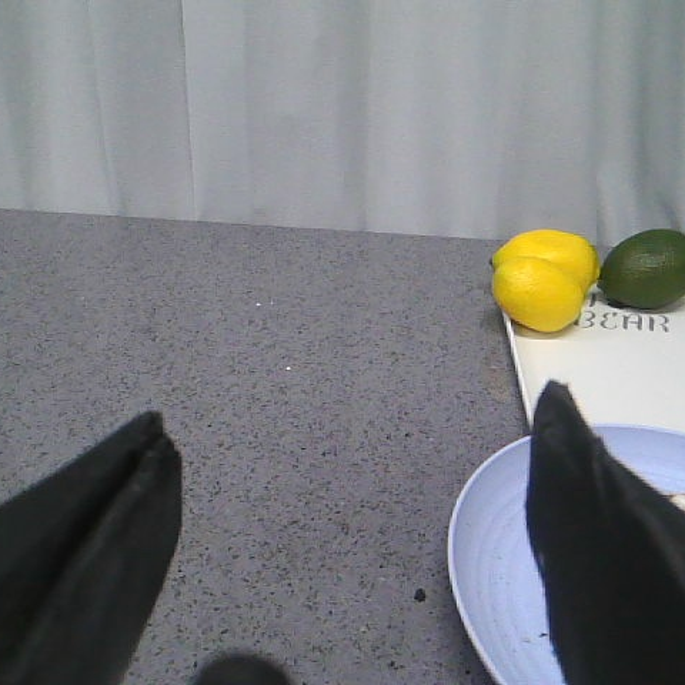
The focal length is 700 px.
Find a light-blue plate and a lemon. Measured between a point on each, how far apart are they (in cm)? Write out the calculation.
Light-blue plate: pixel (497, 585), depth ≈ 34.6 cm
Lemon: pixel (537, 293), depth ≈ 54.4 cm
Difference across the image ≈ 16.4 cm
Depth difference = 54.4 - 34.6 = 19.8 cm
Straight-line distance = √(difference across the image² + depth difference²) = √(16.4² + 19.8²) = 25.7 cm
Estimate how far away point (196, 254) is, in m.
0.690
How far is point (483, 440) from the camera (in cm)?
45.5
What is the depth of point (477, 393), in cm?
50.1
